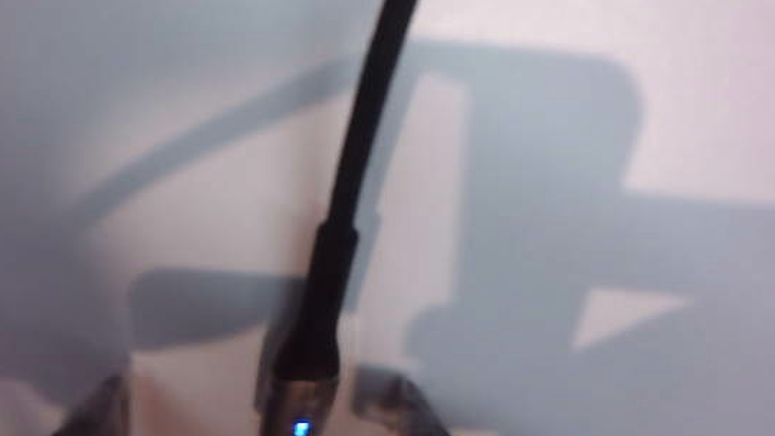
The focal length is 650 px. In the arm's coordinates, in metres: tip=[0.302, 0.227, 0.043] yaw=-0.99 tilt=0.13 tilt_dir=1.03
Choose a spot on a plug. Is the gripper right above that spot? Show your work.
Plug: pixel (304, 396)
Spot straight below the gripper: (264, 374)
Gap right in the image: about 0.006 m
Gap up in the image: about -0.002 m
Image right, in the arm's axes = (cos(yaw), sin(yaw)) = (cos(-0.99), sin(-0.99)) = (0.549, -0.836)
Image up, in the arm's axes = (-sin(yaw), cos(yaw)) = (0.836, 0.549)
Move = gap right * image right + gap up * image up = 0.006 * (0.549, -0.836) + (-0.002) * (0.836, 0.549) = (0.002, -0.006) m
Goal = tip + move = (0.302, 0.227) + (0.002, -0.006) = (0.304, 0.221) m
Length of the move = sqrt(0.002^2 + (-0.006)^2) = 0.006 m
Lined up (within 0.02 m)? 0.006 < 0.02, so yes
